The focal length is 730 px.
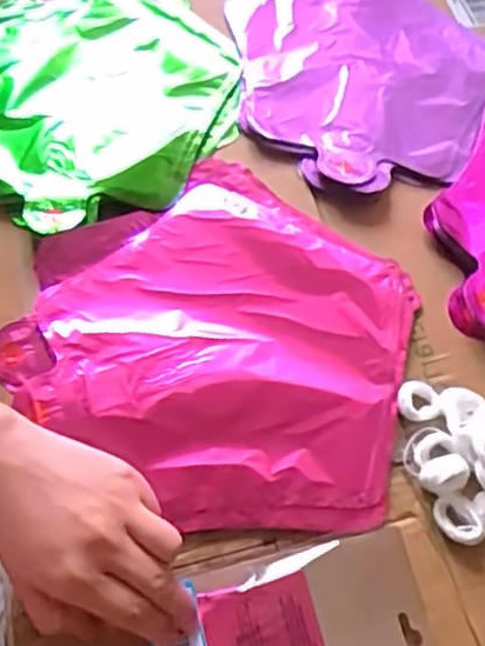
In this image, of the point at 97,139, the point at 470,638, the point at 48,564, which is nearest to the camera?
the point at 48,564

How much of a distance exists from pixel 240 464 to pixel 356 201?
22.0cm

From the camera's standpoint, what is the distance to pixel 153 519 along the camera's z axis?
1.311ft

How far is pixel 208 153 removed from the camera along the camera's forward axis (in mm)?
568

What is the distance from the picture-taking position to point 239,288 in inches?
20.03

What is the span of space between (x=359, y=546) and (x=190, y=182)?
281mm

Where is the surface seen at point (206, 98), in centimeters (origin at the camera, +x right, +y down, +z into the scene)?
(-2.9, -18.4, 58.3)

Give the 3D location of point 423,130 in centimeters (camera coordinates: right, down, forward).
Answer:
(14.6, -15.7, 58.8)

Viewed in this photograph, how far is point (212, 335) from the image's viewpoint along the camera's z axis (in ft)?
1.605

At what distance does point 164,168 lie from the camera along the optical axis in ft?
1.788

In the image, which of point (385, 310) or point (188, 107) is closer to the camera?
point (385, 310)

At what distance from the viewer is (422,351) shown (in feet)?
1.662

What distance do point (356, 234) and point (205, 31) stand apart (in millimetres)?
239

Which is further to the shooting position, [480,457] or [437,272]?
[437,272]

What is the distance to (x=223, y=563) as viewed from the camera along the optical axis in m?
0.438

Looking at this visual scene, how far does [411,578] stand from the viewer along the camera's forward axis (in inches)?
17.12

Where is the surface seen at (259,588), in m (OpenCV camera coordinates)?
(0.009, 0.147, 0.425)

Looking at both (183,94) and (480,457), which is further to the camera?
(183,94)

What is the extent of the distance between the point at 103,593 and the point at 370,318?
0.244 m

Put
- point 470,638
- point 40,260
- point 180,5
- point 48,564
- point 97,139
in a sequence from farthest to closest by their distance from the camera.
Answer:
1. point 180,5
2. point 97,139
3. point 40,260
4. point 470,638
5. point 48,564

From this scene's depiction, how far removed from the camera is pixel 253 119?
578 mm

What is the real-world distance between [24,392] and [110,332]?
6.7 centimetres

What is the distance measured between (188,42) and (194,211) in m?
0.178
